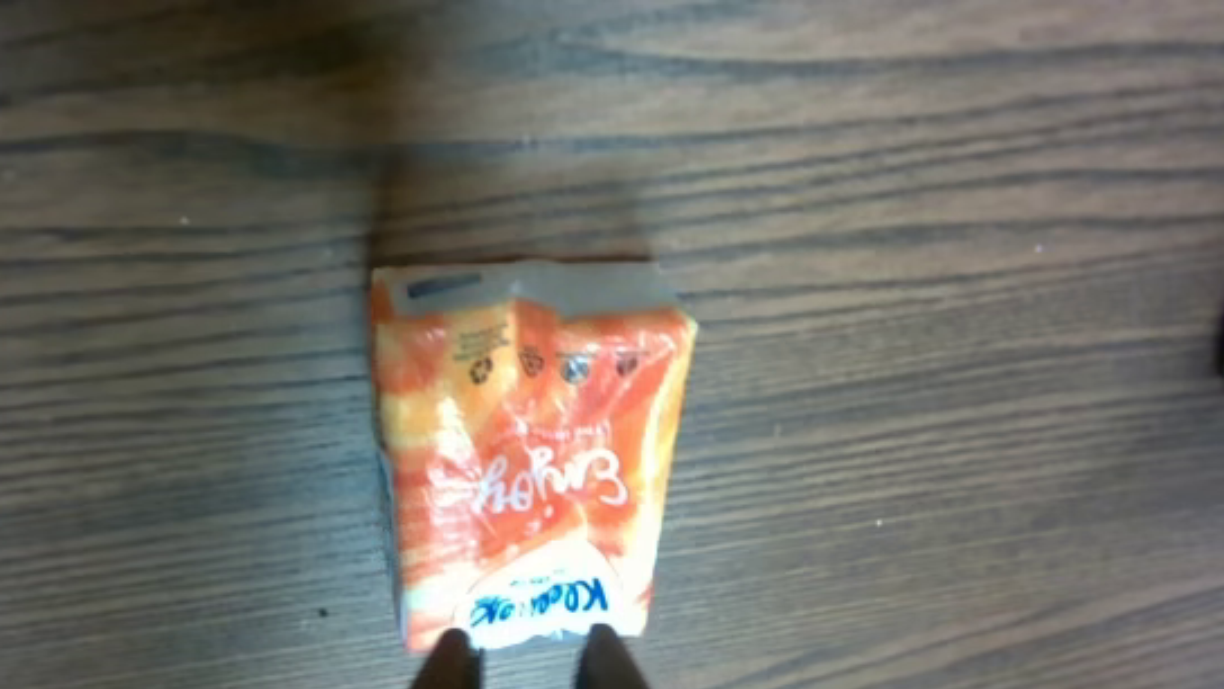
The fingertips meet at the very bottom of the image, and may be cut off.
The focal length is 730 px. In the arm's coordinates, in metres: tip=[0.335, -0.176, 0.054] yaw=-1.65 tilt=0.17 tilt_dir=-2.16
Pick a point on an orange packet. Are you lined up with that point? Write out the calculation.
Orange packet: at (532, 350)
Going straight down, the gripper lands at: (482, 498)
Gap right in the image ~ 0.009 m
Gap up in the image ~ 0.026 m
Image right, in the arm's axes = (cos(yaw), sin(yaw)) = (cos(-1.65), sin(-1.65)) = (-0.079, -0.997)
Image up, in the arm's axes = (-sin(yaw), cos(yaw)) = (0.997, -0.079)
Move = gap right * image right + gap up * image up = 0.009 * (-0.079, -0.997) + 0.026 * (0.997, -0.079) = (0.025, -0.011) m
New position = tip + move = (0.335, -0.176) + (0.025, -0.011) = (0.360, -0.187) m
Length of the move = sqrt(0.025**2 + (-0.011)**2) = 0.027 m
Lined up (within 0.02 m)? 0.027 >= 0.02, so no
